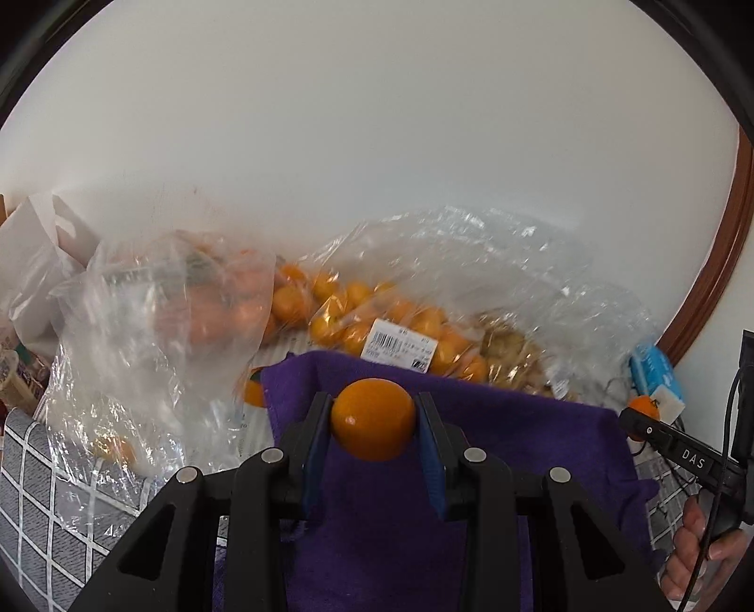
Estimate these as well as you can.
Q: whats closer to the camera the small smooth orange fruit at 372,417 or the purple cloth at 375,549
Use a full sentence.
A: Between the small smooth orange fruit at 372,417 and the purple cloth at 375,549, the one closer to the camera is the small smooth orange fruit.
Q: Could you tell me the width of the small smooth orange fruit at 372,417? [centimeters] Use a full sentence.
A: To fit around the small smooth orange fruit at 372,417, the fingers should spread 3.1 cm.
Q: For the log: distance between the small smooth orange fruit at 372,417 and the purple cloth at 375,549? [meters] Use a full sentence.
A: The straight-line distance between the small smooth orange fruit at 372,417 and the purple cloth at 375,549 is 0.104 m.
